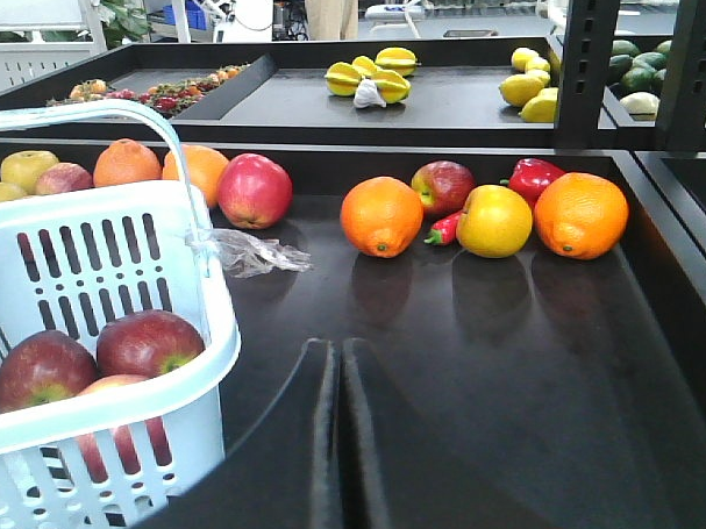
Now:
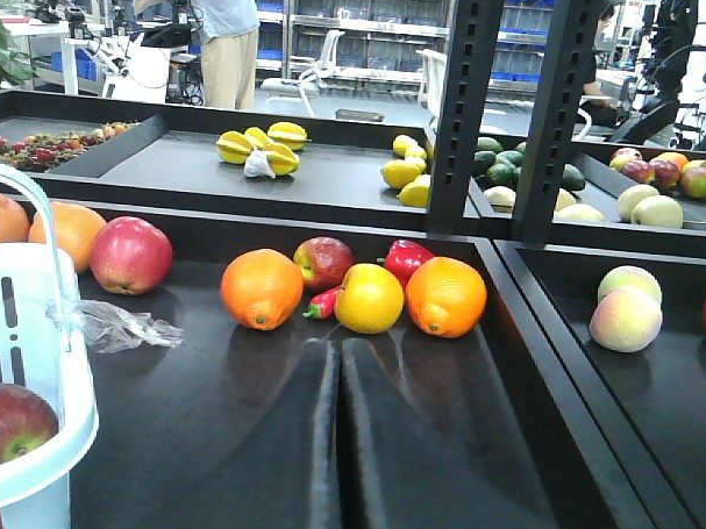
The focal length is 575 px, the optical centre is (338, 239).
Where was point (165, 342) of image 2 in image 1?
[295, 266]
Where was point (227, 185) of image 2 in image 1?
[338, 117]
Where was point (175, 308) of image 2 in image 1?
[298, 240]
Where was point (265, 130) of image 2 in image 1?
[373, 58]
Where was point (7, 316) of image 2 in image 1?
[151, 250]
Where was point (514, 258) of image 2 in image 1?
[660, 170]
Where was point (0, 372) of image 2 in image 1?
[150, 300]
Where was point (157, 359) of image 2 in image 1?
[287, 286]
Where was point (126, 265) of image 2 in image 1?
[250, 200]
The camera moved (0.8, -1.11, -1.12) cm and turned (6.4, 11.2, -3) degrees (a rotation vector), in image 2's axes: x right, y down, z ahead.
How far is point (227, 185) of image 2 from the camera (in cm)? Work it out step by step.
Same point in image 1: (338, 117)
Lens distortion: small
Without the rotation = (338, 117) rotated by (-6.4, -11.2, 3) degrees = (230, 179)
Shift in y = 179 - 185 = -6 px, too small to triangulate
Depth ~ 118.6 cm
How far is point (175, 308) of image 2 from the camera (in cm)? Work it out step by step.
Same point in image 1: (298, 240)
Lens distortion: small
Without the rotation = (298, 240) rotated by (-6.4, -11.2, 3) degrees = (180, 301)
Shift in y = 301 - 308 = -7 px, too small to triangulate
Depth ~ 71.7 cm
